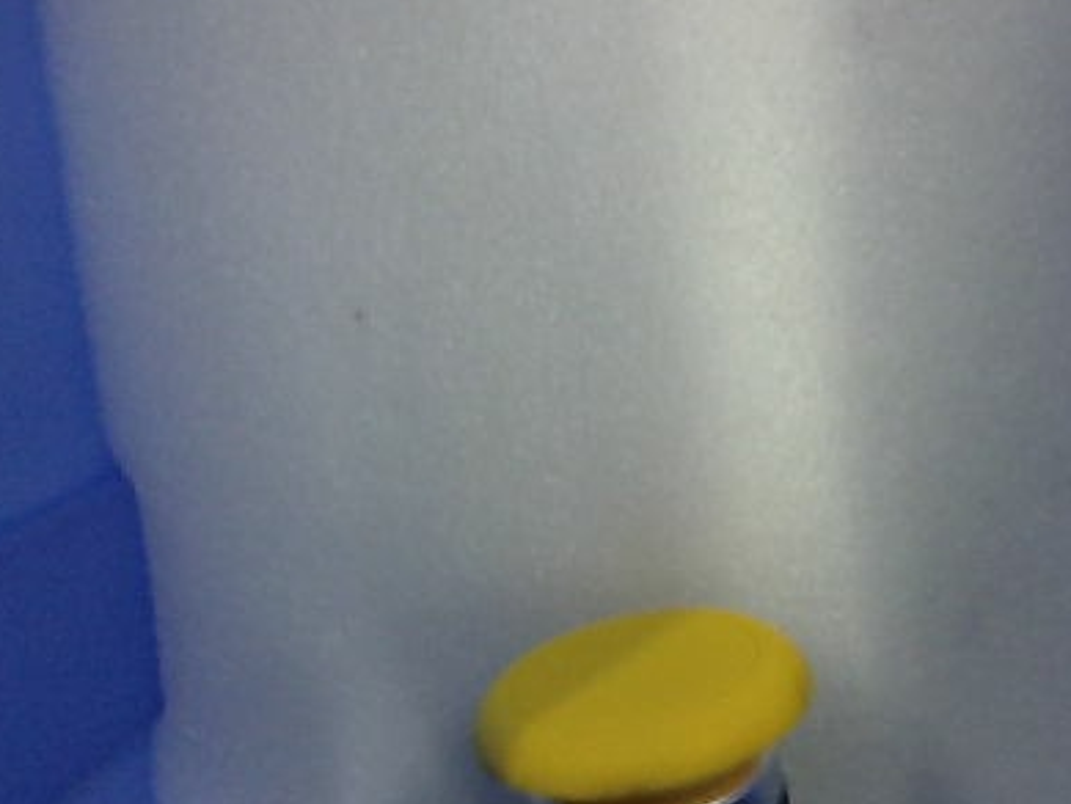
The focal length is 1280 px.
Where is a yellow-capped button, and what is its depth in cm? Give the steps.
Position in the image: (662, 706)
Edge pixels: (477, 731), (810, 686)
Size in the image = √((810 − 477)² + (731 − 686)²) = 336 px
Real size ≈ 4.1 cm
Distance from the camera = focal length × real size / size in the image = 1280 × 4.1 / 336 = 15.6 cm
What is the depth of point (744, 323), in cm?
15.7
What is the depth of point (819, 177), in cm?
15.3
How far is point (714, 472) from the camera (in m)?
0.161
